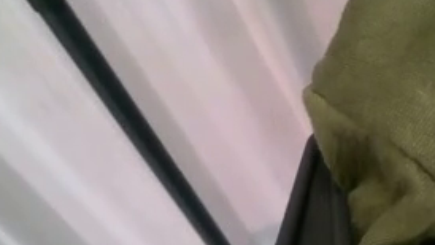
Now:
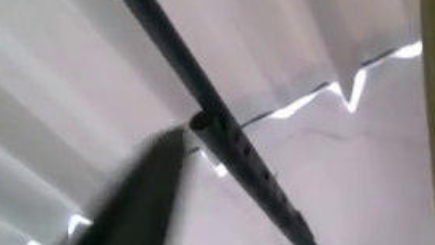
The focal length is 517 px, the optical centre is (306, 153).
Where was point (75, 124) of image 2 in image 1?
[112, 241]
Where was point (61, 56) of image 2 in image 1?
[106, 180]
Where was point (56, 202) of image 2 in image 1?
out of view
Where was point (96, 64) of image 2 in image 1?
[136, 188]
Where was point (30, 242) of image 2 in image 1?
out of view
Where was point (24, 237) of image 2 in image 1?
out of view
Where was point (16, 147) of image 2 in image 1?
out of view
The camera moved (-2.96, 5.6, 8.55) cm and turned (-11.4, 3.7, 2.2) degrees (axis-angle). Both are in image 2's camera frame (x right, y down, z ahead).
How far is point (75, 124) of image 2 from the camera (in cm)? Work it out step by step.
In image 1: (112, 241)
Lens distortion: small
Corrected for the turn = (112, 241) rotated by (11.4, -3.7, -2.2) degrees = (78, 146)
Shift in y = 146 - 124 = 22 px
Pixels from centre = 146 - 153 = -7 px
Depth = (focal length × move down - pixels from centre × move ahead) / shift = (517 × 5.6 - (-7) × 8.55) / 22 = (2895.2 - (-59.85)) / 22 = 2955.05 / 22 = 134.3 cm
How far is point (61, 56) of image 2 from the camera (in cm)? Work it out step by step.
In image 1: (106, 180)
Lens distortion: small
Corrected for the turn = (106, 180) rotated by (11.4, -3.7, -2.2) degrees = (64, 85)
Shift in y = 85 - 56 = 29 px
Pixels from centre = 85 - 153 = -68 px
Depth = (focal length × move down - pixels from centre × move ahead) / shift = (517 × 5.6 - (-68) × 8.55) / 29 = (2895.2 - (-581.4)) / 29 = 3476.6 / 29 = 119.9 cm
